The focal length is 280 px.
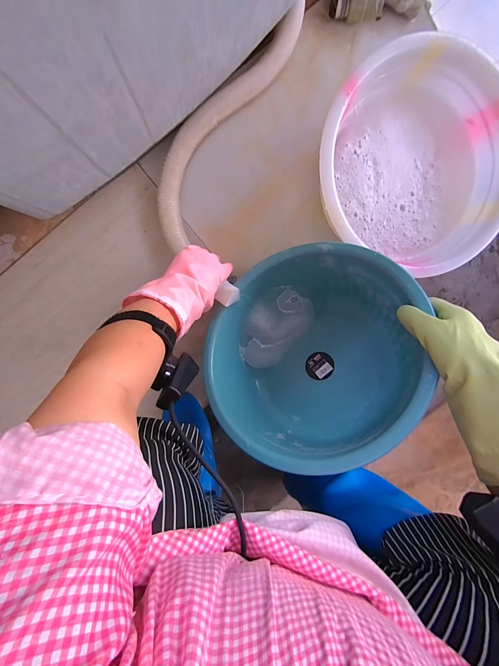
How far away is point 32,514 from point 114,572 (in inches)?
2.14

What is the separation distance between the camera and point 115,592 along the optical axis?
147 mm

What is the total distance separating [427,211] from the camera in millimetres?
513

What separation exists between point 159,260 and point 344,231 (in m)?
0.338

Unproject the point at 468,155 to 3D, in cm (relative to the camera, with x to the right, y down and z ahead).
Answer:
(39.6, -32.2, 50.1)

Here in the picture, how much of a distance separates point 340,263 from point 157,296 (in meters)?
0.296

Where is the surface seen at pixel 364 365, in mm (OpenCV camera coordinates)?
(208, 58, 501)

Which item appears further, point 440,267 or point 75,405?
point 440,267

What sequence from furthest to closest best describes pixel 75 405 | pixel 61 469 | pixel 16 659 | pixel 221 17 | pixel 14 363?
pixel 14 363 > pixel 221 17 > pixel 75 405 > pixel 61 469 > pixel 16 659

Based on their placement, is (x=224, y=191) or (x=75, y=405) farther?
(x=224, y=191)

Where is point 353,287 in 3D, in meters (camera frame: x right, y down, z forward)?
(0.186, -0.081, 0.493)

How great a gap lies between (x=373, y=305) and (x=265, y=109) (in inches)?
16.37

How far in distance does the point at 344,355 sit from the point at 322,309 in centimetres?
9.9

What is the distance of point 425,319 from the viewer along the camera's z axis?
0.327m

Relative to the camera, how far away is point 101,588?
0.458 ft

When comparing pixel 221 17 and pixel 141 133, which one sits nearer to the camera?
pixel 221 17

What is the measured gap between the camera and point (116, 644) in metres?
0.128

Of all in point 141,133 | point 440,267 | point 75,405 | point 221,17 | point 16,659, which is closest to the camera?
point 16,659

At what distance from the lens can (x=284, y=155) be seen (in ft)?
1.726

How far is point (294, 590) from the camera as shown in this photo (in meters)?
0.218

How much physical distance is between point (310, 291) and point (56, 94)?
0.447 meters

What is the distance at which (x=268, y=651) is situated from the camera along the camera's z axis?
0.544ft

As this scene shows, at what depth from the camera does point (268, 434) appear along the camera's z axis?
1.478 feet
